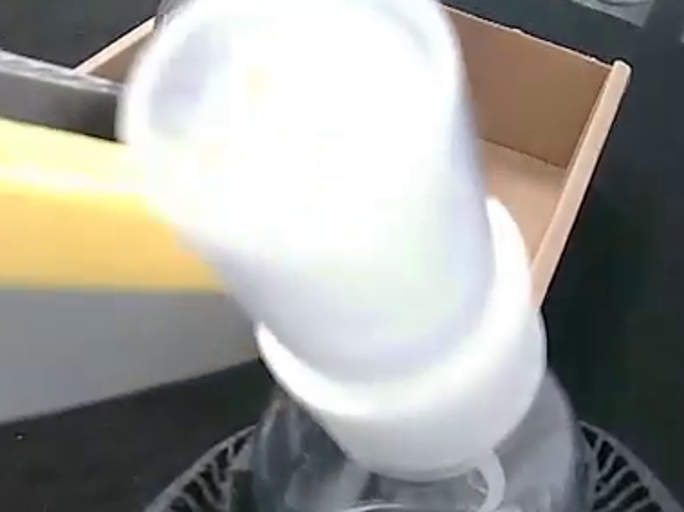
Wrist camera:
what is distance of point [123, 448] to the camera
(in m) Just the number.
0.22
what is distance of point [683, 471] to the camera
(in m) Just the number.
0.23
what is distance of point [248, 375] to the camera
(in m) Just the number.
0.24
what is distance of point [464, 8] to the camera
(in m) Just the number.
0.40
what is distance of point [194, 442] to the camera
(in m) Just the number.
0.23
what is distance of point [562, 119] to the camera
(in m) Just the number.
0.31
